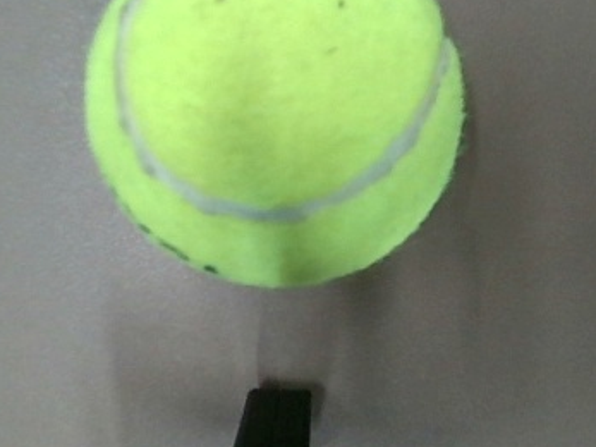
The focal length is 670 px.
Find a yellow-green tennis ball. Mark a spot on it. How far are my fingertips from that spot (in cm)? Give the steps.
Where the fingertips would meet: pixel (277, 427), depth ≈ 16.4 cm
Yellow-green tennis ball: pixel (273, 81), depth ≈ 8.6 cm
Forward = object depth - fingertip depth = 8.6 - 16.4 = -7.8 cm
Right of the fingertips ≈ 0.4 cm
Down from the fingertips ≈ -7.4 cm
Total distance = √(forward² + right² + down²) = √((-7.8)² + 0.4² + (-7.4)²) = 10.8 cm
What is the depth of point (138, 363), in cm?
15.6
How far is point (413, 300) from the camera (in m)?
0.152
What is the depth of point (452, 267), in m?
0.151
